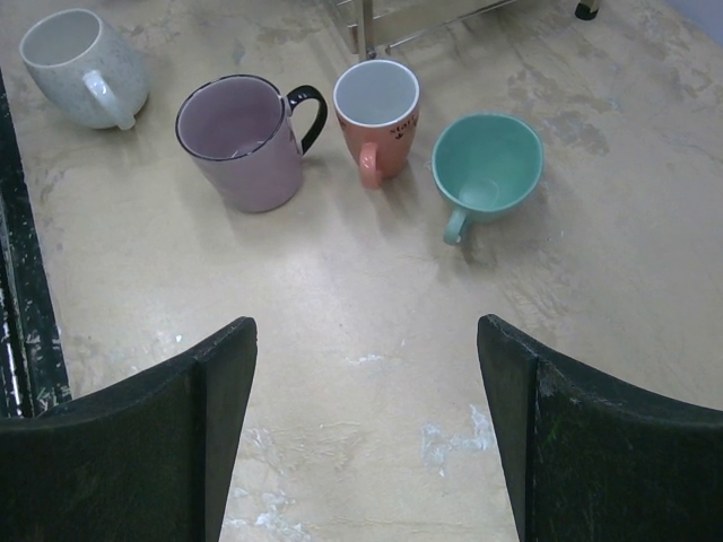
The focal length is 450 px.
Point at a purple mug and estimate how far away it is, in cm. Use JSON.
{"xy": [234, 130], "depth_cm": 40.5}
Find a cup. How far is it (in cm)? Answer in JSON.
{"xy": [84, 67], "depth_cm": 39.7}
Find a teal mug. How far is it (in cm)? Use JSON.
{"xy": [488, 157], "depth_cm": 38.7}
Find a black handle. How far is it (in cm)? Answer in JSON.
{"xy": [305, 93], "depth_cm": 36.6}
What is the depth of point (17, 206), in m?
0.446
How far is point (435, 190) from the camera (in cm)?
41.1
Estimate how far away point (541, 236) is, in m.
0.385
